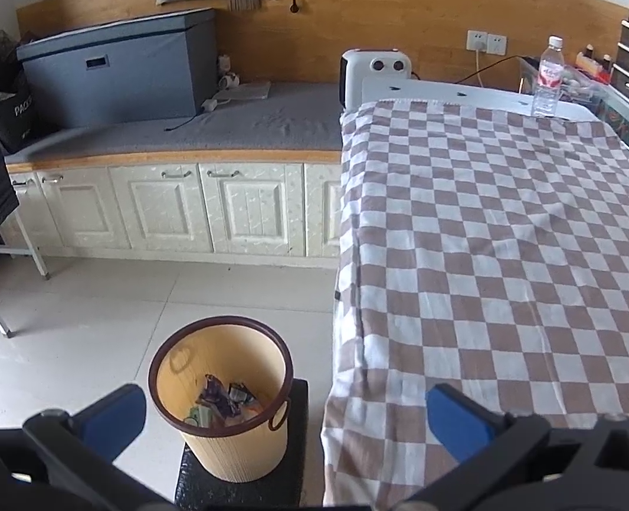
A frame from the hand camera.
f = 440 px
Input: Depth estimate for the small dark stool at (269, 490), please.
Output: Approx. 0.77m
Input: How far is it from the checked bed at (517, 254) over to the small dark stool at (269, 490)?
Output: Approx. 0.63m
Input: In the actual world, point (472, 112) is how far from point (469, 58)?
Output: Approx. 0.88m
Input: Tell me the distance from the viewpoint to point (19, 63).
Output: Approx. 1.35m
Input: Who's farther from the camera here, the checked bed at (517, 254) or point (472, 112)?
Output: Point (472, 112)
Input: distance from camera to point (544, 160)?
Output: Approx. 0.77m
